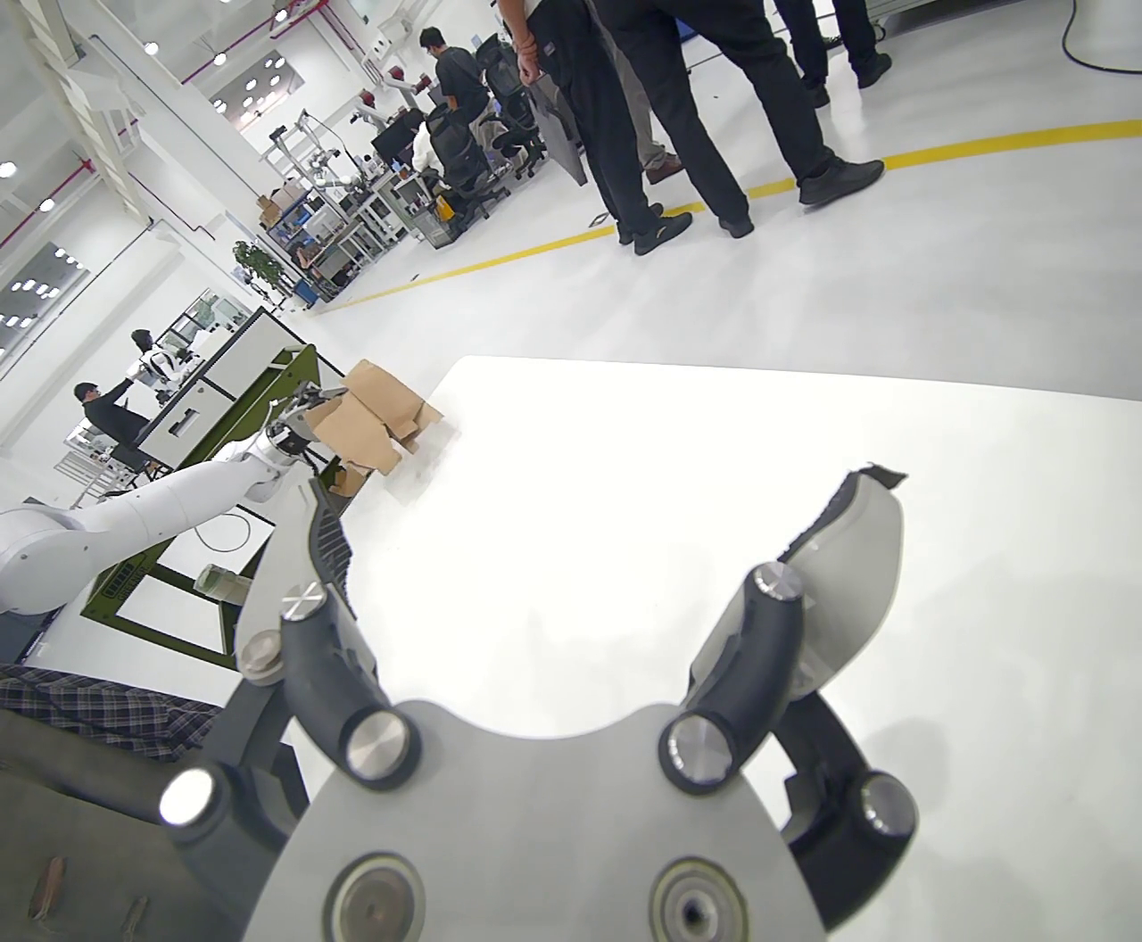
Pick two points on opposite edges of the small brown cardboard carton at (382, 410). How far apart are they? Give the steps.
Real size ≈ 14.6 cm
Edges: (337, 453), (407, 387)
Size in pixels = √((407 − 337)² + (453 − 387)²) = 96 px
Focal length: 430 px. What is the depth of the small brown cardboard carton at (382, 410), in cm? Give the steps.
Depth = focal length × real size / size in pixels = 430 × 14.6 / 96 = 65.4 cm
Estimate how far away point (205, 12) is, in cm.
396.5
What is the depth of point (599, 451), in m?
0.47
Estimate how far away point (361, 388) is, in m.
0.66
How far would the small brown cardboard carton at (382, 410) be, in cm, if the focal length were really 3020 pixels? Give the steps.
Depth = focal length × real size / size in pixels = 3020 × 14.6 / 96 = 459.3 cm
